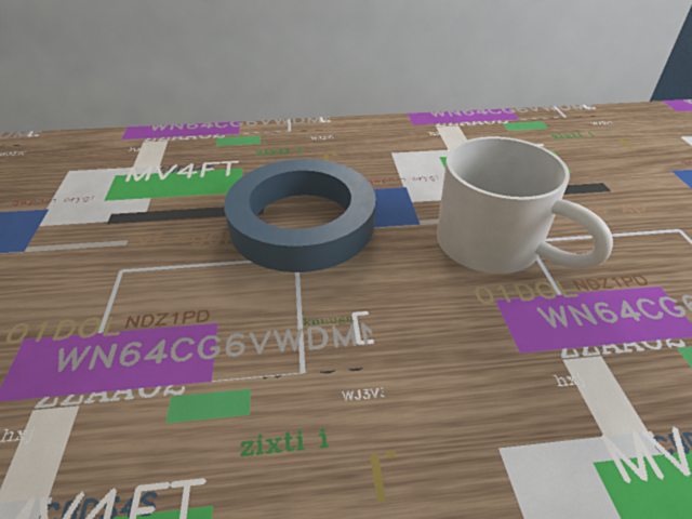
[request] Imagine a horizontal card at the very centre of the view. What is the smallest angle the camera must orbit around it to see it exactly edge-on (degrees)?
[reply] 42°
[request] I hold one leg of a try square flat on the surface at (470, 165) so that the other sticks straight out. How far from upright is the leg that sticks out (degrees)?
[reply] 89°
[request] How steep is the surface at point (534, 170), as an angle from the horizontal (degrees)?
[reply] 89°
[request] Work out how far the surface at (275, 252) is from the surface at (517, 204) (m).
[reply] 0.157 m
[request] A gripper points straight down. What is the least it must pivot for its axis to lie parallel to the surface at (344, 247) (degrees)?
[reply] 0°
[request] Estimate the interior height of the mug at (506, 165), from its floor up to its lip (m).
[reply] 0.059 m
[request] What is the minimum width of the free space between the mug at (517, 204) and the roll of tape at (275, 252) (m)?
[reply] 0.047 m
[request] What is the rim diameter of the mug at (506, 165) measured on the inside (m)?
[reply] 0.074 m
